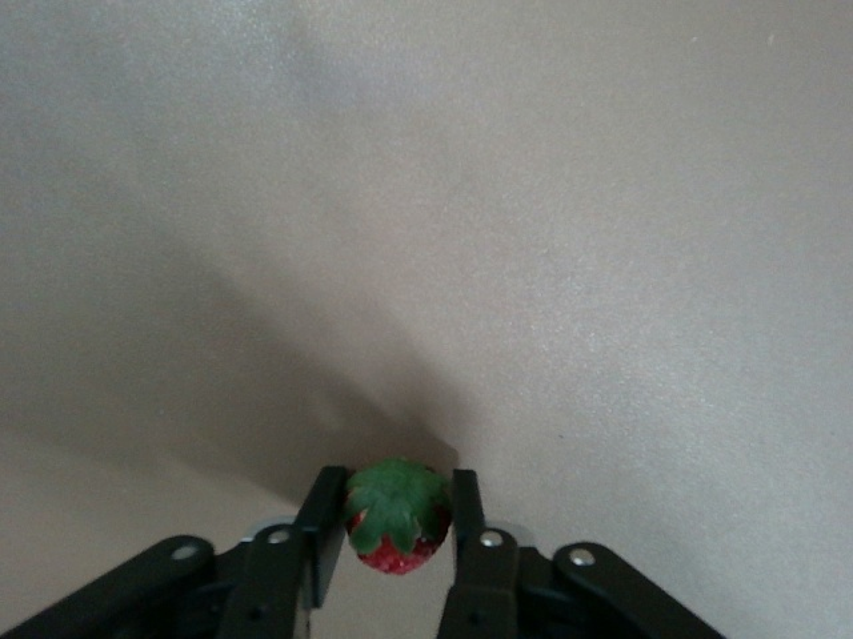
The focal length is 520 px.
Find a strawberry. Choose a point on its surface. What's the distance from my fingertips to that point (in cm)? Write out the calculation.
Where the fingertips would meet: at (398, 520), depth ≈ 16.4 cm
Strawberry: at (395, 533), depth ≈ 13.6 cm
Forward = object depth − fingertip depth = 13.6 − 16.4 = -2.8 cm
Right of the fingertips ≈ 0.1 cm
Down from the fingertips ≈ -0.7 cm
Total distance = √(forward² + right² + down²) = √((-2.8)² + 0.1² + (-0.7)²) = 2.9 cm
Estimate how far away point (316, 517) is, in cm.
13.2
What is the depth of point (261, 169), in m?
0.140
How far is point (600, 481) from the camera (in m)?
0.164
